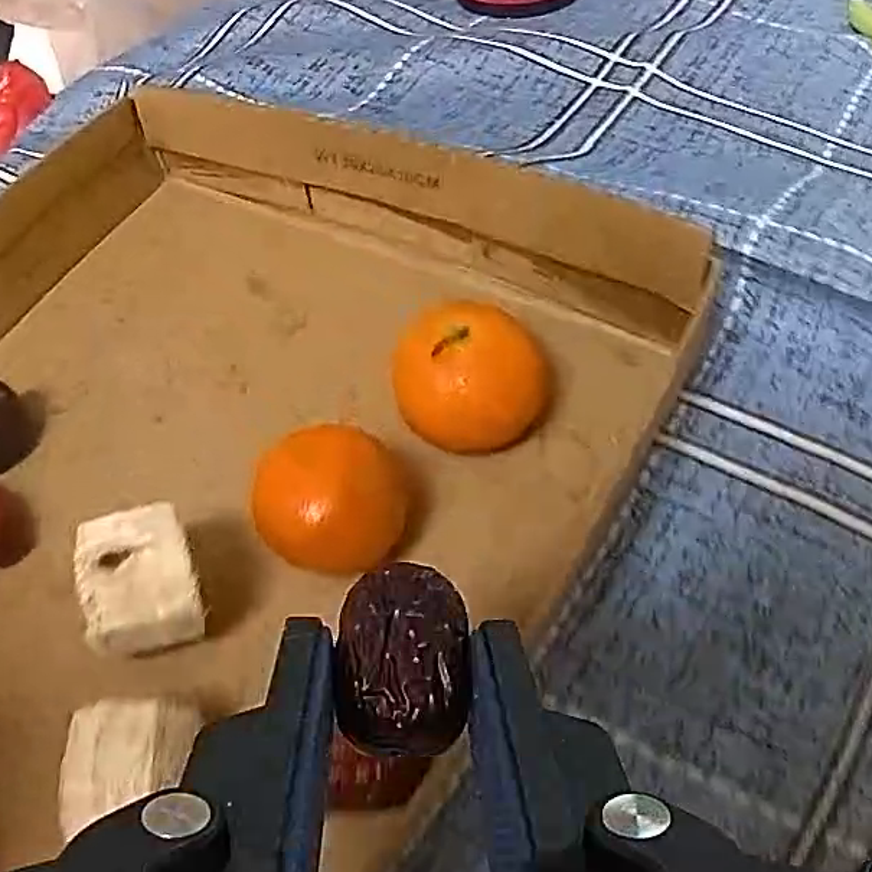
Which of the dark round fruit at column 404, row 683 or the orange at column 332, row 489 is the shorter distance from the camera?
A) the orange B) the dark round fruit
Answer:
B
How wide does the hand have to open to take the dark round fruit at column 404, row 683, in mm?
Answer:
17mm.
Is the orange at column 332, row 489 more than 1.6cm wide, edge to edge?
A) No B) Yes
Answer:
B
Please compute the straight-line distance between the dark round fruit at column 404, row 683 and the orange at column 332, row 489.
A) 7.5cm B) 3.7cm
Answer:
A
